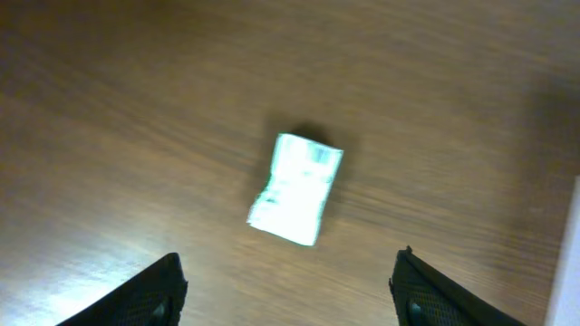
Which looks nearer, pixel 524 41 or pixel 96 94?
pixel 524 41

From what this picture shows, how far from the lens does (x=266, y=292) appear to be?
0.272 m

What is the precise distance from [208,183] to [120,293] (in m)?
0.219

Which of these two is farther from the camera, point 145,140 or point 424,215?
point 145,140

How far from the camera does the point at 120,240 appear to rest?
0.945 ft

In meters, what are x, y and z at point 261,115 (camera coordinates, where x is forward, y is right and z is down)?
(0.281, -0.028, -0.046)

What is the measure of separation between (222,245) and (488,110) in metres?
0.273

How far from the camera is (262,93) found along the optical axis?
282 mm

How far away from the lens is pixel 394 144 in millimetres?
267

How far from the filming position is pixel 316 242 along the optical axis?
270mm

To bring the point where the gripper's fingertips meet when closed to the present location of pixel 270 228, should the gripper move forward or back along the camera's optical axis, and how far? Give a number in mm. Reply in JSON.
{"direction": "forward", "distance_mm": 150}

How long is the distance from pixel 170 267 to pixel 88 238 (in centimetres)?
26.7

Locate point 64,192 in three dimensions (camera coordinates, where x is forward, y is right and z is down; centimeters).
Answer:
(29.6, -23.0, 3.0)

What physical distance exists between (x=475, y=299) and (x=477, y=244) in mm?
233

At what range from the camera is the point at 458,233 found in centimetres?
25.8

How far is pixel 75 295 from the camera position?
290mm

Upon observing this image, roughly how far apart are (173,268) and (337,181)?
19.9 cm

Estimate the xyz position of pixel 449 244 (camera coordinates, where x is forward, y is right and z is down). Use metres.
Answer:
(0.259, 0.140, 0.072)

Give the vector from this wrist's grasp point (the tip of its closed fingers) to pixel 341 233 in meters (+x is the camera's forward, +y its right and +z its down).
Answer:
(0.173, 0.047, 0.030)

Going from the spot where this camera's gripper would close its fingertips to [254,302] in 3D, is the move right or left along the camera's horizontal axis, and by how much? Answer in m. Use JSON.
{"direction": "left", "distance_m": 0.033}

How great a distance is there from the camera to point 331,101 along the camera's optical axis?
275 mm

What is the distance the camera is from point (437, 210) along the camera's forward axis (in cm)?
26.1

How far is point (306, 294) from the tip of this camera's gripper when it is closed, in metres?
0.194

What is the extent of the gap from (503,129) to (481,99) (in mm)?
33

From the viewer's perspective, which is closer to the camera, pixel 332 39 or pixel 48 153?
pixel 332 39
